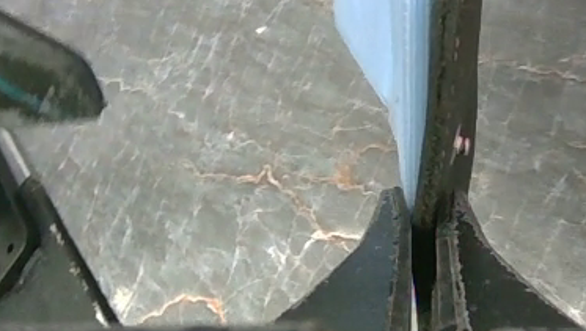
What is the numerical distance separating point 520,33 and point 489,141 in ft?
0.155

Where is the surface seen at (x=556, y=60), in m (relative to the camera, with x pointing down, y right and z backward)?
(-0.041, 0.103, -0.250)

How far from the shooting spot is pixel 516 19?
26.6 centimetres

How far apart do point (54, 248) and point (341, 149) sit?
20.3 cm

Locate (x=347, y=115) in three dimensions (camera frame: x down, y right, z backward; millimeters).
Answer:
(-23, 26, -312)

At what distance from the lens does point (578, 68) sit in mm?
243

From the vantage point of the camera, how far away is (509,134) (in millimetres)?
255

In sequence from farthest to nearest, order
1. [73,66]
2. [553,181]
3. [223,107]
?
[223,107]
[553,181]
[73,66]

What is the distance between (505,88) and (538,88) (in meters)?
0.014

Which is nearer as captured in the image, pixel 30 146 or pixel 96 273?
pixel 96 273

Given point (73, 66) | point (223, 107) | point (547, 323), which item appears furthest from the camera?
point (223, 107)

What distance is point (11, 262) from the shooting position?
434mm

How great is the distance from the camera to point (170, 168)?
382mm

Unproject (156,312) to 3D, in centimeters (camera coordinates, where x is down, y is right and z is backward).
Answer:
(7.2, -6.4, -35.7)

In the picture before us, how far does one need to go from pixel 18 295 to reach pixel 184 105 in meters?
0.151

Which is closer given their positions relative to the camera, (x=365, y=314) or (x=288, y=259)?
(x=365, y=314)

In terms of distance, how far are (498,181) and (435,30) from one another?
16.7 centimetres

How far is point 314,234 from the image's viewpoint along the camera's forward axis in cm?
30.5

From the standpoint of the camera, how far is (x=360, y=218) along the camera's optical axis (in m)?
0.292

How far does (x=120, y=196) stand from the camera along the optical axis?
0.403m

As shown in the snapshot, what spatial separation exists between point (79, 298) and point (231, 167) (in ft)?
0.386

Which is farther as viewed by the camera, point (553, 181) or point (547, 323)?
point (553, 181)

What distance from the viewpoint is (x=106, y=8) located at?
0.469m
